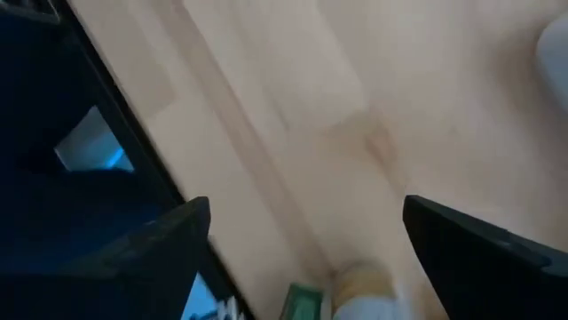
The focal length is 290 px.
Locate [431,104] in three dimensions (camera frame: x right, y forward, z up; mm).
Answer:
(114, 220, 42)

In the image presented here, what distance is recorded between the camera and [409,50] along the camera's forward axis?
0.215 m

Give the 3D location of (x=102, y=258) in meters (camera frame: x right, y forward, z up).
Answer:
(-0.038, 0.060, -0.021)

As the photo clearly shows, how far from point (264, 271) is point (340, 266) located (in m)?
0.071

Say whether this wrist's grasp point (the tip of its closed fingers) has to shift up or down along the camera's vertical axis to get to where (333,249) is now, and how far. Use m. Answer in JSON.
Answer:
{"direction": "down", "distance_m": 0.061}

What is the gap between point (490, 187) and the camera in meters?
0.223

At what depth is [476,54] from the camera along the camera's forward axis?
0.209m

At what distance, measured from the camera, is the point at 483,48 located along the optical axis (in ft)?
0.680

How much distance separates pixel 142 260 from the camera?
0.202ft

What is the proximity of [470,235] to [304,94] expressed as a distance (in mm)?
179

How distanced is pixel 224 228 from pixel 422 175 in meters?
0.179

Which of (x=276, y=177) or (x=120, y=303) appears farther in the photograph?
(x=276, y=177)

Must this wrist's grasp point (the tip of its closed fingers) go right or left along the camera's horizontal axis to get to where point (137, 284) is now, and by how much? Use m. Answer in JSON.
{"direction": "left", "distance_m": 0.042}

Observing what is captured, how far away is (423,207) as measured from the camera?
0.305ft

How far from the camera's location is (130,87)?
0.258 meters

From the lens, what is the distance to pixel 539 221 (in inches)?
8.73

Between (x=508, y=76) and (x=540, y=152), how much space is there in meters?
0.063

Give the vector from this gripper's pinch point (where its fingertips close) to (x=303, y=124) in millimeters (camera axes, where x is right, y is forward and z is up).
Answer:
(6, 130, 48)

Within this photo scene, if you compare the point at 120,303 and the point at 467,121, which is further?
the point at 467,121

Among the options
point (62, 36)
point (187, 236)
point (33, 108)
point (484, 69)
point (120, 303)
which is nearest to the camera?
point (120, 303)

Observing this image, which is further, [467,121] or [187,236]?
[467,121]

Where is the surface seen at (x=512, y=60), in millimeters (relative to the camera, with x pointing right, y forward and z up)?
(166, 205, 72)

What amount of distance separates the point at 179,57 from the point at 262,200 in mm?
143

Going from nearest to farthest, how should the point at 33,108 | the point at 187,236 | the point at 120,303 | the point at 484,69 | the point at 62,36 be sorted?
the point at 120,303 < the point at 187,236 < the point at 484,69 < the point at 62,36 < the point at 33,108

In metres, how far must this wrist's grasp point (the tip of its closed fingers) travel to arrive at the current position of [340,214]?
0.147

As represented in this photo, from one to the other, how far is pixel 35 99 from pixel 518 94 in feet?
1.406

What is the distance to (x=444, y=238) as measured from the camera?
8.4cm
